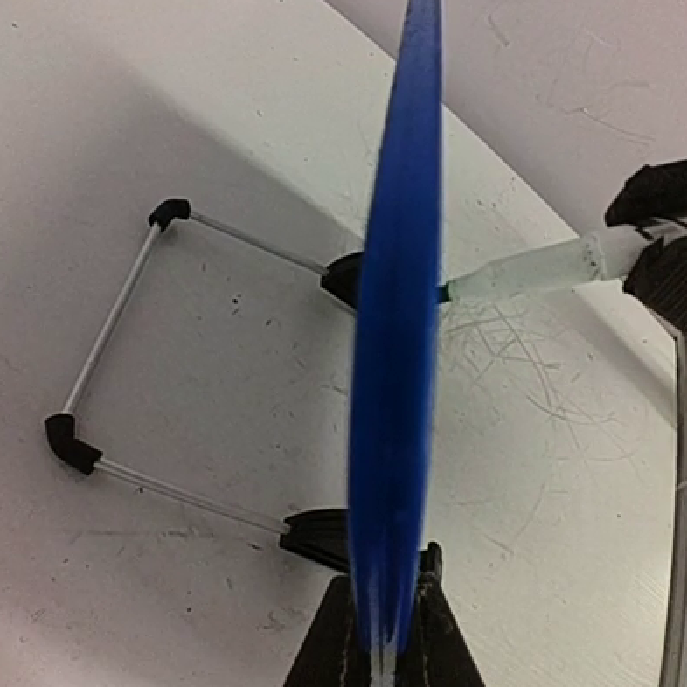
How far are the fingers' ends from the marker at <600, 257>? approx. 7.1 cm
